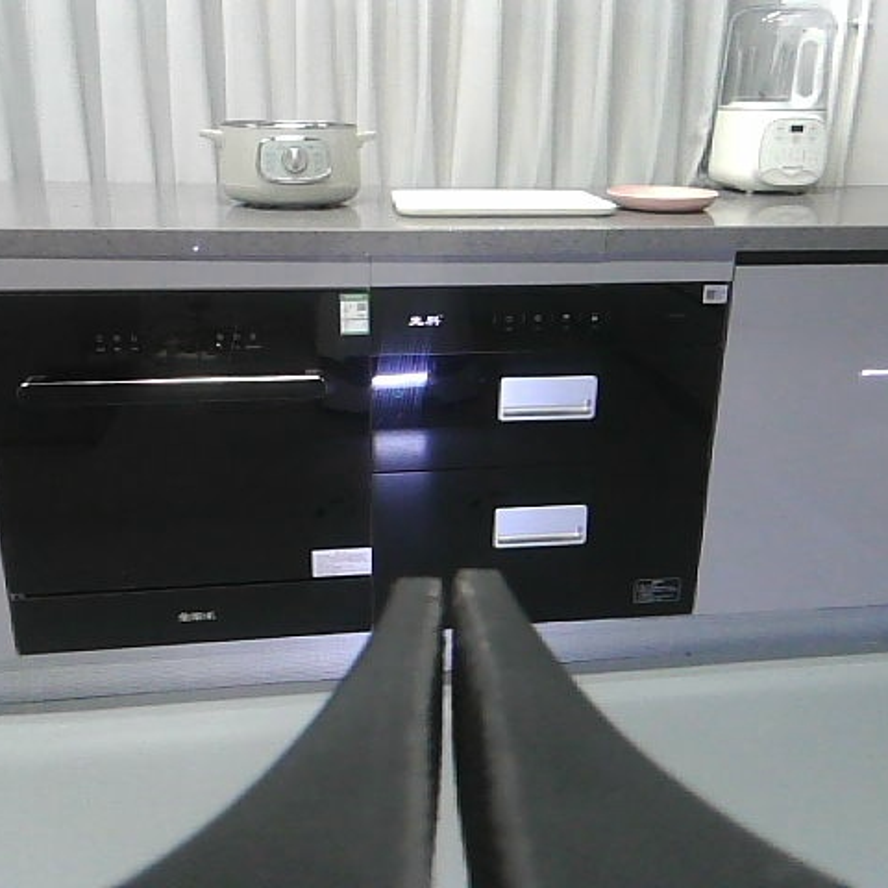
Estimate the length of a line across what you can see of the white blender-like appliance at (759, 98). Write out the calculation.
Actual size ~ 22.6 cm
Endpoints: (719, 96), (828, 103)
Apparent size = sqrt((828 - 719)**2 + (103 - 96)**2) = 109 px
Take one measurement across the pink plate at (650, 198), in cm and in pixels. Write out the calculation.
Actual size ~ 17.9 cm
Endpoints: (609, 198), (715, 198)
Apparent size = 715 - 609 = 106 px
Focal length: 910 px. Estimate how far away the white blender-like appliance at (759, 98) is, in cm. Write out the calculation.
Distance = focal length * actual size / apparent size = 910 * 22.6 / 109 = 188.7 cm
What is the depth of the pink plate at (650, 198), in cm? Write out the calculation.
Distance = focal length * actual size / apparent size = 910 * 17.9 / 106 = 153.7 cm
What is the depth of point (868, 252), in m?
1.495
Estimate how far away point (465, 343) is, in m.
1.460
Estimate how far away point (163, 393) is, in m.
1.416
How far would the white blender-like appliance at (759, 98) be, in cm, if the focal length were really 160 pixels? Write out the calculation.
Distance = focal length * actual size / apparent size = 160 * 22.6 / 109 = 33.2 cm
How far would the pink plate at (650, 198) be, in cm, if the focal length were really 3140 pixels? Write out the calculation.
Distance = focal length * actual size / apparent size = 3140 * 17.9 / 106 = 530.2 cm
